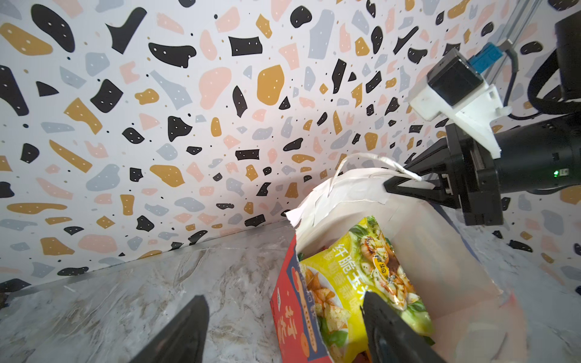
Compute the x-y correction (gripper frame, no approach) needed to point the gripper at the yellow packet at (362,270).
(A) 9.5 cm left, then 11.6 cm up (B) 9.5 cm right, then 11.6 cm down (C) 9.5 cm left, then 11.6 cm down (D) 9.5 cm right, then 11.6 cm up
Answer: B
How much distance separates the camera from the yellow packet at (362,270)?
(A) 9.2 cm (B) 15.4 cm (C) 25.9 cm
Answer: C
